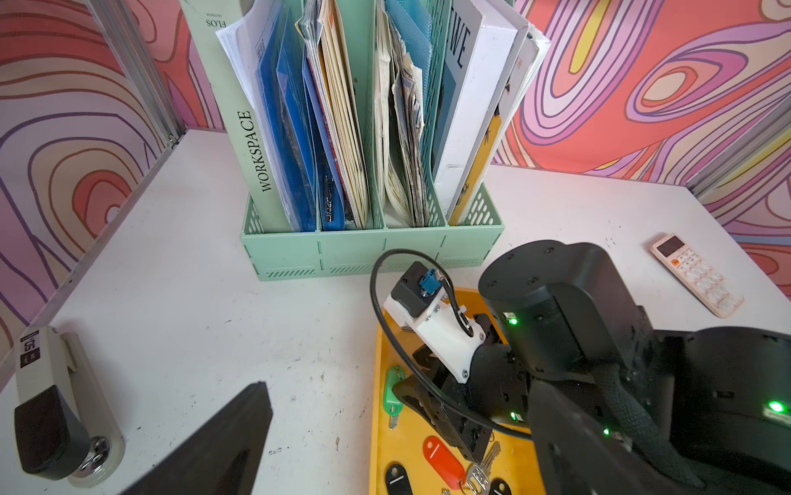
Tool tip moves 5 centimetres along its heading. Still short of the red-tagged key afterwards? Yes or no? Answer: Yes
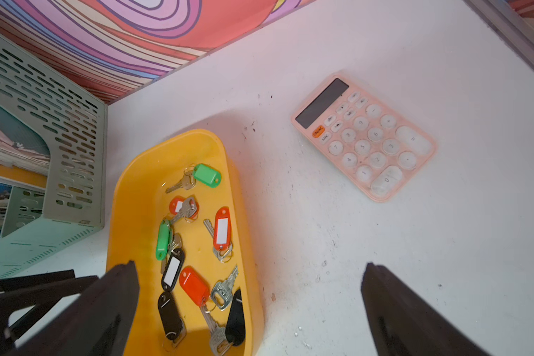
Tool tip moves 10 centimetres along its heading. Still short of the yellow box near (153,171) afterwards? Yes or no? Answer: Yes
